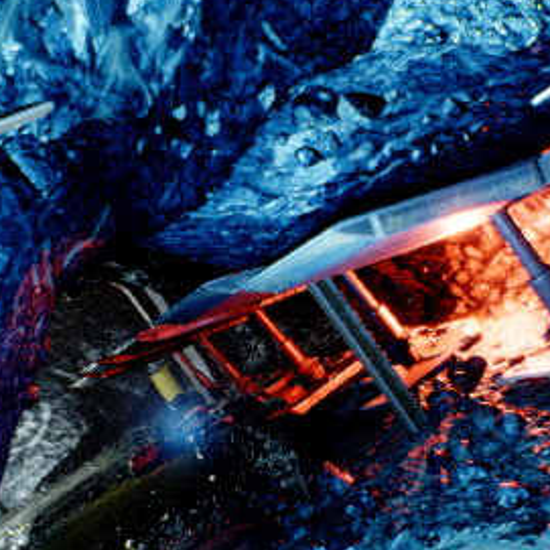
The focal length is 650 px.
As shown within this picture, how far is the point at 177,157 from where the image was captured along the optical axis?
397cm

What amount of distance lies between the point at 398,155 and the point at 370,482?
3.14 m

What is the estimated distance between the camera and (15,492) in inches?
704

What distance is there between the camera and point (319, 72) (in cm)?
303

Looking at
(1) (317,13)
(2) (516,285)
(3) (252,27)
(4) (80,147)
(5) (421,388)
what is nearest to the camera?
(1) (317,13)

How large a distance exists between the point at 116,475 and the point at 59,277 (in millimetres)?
10940

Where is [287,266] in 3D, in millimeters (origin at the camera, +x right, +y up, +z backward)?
(99, 27, -4729)

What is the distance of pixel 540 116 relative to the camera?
12.7 feet

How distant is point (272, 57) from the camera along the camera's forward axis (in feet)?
10.7

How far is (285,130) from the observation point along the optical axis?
3509mm

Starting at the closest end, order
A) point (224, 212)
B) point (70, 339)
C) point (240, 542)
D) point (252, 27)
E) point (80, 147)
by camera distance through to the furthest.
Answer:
point (252, 27), point (224, 212), point (80, 147), point (240, 542), point (70, 339)

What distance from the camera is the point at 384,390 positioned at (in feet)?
19.7

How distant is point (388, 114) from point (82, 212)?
2654 mm

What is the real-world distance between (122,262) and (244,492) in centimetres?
337

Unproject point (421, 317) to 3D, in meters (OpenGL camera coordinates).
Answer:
(2.50, -0.77, -10.90)

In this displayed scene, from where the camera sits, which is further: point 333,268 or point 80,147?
point 333,268

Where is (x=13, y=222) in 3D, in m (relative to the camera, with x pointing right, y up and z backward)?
(-1.60, 0.29, -4.21)

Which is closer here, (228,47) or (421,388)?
(228,47)

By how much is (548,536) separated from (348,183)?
7.78 feet

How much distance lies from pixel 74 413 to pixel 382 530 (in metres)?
16.0

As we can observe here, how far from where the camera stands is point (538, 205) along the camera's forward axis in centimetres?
801

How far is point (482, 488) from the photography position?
174 inches

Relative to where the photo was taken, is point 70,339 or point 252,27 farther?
point 70,339
